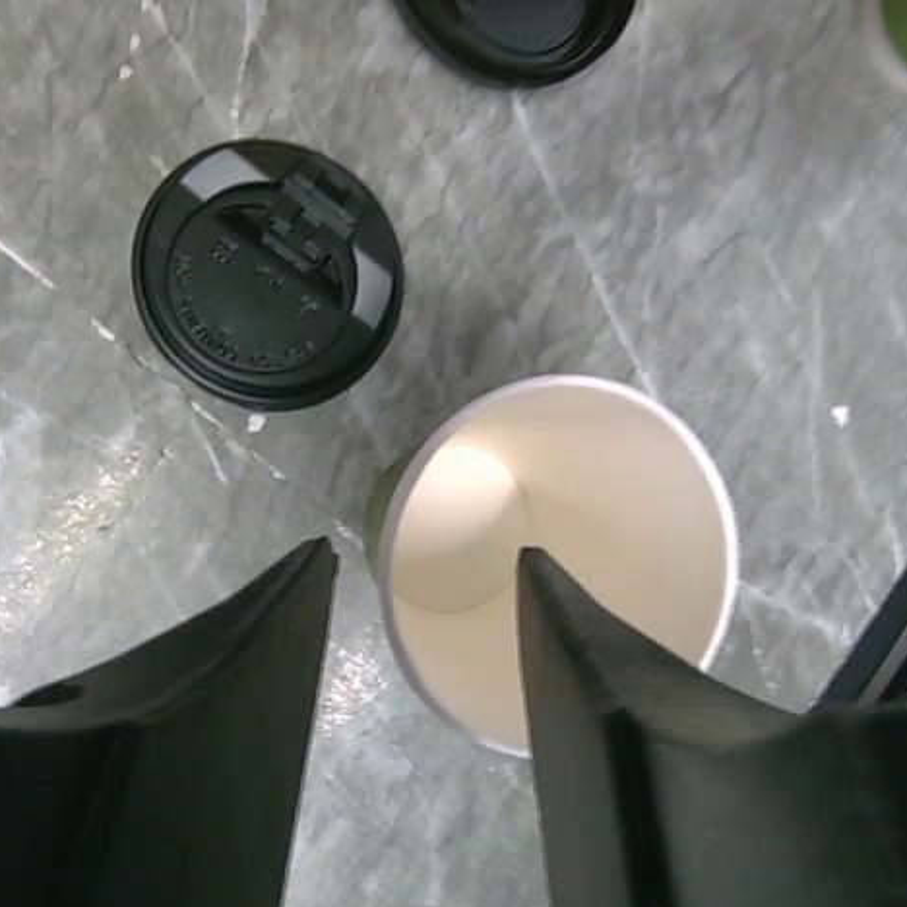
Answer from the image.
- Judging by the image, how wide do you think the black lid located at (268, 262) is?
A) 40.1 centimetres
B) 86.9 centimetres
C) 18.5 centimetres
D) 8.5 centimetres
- D
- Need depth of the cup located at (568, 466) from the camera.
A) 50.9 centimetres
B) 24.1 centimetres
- B
